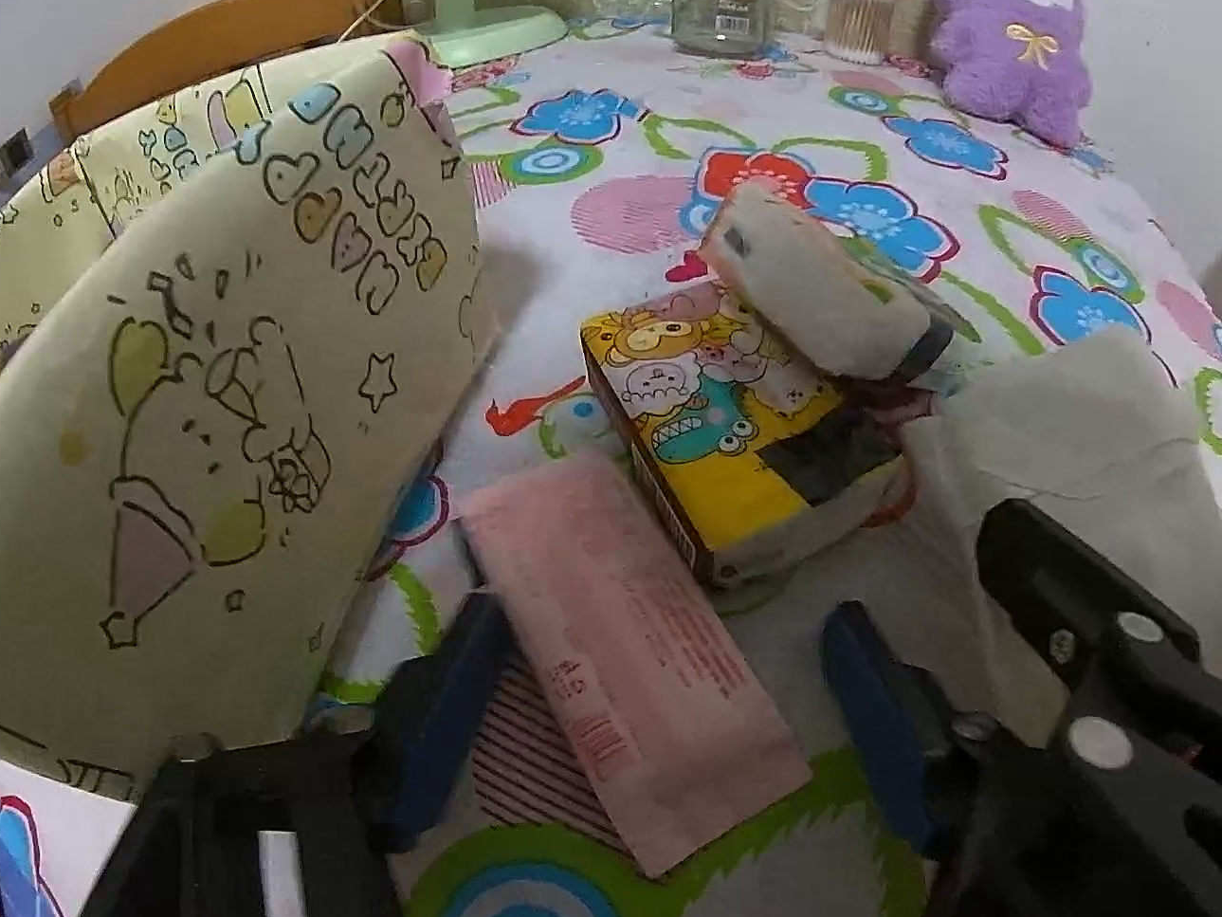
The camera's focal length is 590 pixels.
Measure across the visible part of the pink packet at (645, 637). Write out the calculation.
Physical size ≈ 3.8 cm
Edge pixels: (547, 697), (707, 600)
Size in the image = √((707 - 547)² + (697 - 600)²) = 187 px
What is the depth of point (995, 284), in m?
0.202
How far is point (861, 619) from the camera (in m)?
0.107
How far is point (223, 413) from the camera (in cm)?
7.2
